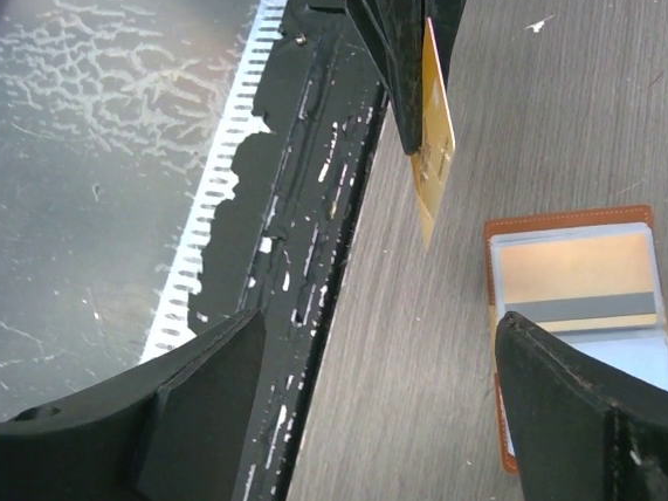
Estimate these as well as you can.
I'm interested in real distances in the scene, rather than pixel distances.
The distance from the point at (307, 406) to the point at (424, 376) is 8 cm.
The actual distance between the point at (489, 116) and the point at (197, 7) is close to 29 cm.
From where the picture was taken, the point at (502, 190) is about 34 cm away.
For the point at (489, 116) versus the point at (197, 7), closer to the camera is the point at (489, 116).
